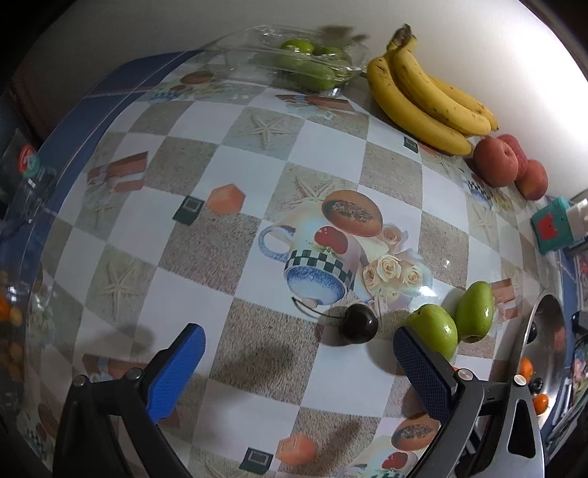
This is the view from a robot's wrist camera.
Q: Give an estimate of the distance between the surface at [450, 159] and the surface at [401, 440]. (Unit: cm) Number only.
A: 32
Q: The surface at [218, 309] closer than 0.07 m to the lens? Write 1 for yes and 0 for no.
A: 0
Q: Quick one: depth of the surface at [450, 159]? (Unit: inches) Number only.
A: 9
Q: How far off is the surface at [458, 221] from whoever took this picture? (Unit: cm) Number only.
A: 19
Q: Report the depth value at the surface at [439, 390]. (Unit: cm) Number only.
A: 6
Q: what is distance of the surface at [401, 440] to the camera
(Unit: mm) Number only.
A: 114
